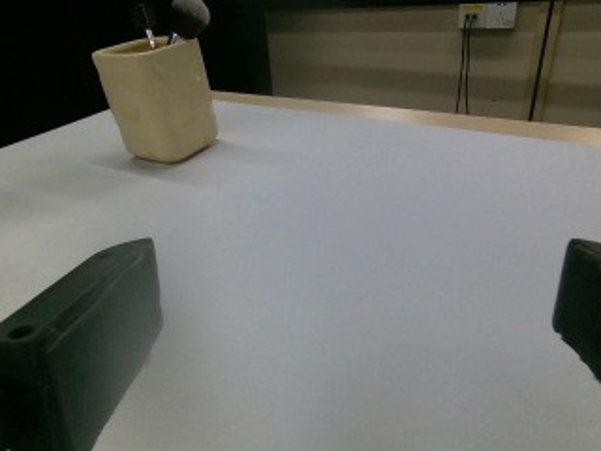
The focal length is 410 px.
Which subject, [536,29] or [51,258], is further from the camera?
[536,29]

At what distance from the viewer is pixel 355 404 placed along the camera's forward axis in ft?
0.573

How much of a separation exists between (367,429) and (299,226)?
0.158 meters

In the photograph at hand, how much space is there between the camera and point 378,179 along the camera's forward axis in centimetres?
34.2

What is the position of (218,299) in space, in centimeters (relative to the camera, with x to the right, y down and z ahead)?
(-4.8, 4.4, 24.3)

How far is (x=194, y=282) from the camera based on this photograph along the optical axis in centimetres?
25.9

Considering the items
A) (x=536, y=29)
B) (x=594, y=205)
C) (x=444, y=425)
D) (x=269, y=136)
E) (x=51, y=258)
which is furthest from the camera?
(x=536, y=29)

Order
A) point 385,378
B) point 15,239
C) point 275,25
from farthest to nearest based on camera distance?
1. point 275,25
2. point 15,239
3. point 385,378

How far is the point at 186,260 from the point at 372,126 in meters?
0.262

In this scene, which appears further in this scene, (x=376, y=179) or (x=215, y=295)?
(x=376, y=179)

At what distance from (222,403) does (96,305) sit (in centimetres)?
13.5

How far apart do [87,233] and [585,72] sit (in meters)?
1.418

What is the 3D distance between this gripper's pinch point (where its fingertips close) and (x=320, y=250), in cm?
15.8

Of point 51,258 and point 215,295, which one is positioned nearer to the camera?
point 215,295

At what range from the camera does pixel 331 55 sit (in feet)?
5.137

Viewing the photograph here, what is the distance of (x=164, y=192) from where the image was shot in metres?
0.372

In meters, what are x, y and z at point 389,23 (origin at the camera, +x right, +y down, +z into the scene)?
(0.311, -0.701, 1.396)

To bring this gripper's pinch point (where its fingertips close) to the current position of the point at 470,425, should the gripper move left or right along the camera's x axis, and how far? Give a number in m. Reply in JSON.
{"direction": "right", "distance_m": 0.054}

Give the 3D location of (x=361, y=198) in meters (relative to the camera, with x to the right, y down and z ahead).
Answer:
(0.048, -0.021, 0.320)

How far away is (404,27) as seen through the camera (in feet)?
4.512

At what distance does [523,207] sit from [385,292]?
130mm

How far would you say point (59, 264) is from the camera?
0.973ft

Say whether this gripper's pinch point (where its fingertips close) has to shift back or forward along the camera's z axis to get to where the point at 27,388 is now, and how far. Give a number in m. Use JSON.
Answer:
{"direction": "back", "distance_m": 0.053}

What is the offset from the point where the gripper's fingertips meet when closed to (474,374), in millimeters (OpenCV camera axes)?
(64, 60, 66)

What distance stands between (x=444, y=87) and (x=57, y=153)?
126.9 centimetres

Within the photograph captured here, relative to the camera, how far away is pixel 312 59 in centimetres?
161.5

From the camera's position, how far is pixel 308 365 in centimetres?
19.5
